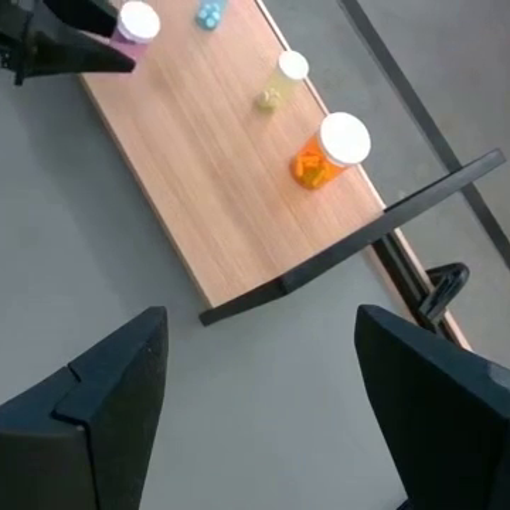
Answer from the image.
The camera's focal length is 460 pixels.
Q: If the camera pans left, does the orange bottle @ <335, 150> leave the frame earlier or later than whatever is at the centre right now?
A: earlier
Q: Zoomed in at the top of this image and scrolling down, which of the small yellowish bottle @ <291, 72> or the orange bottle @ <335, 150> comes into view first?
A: the small yellowish bottle
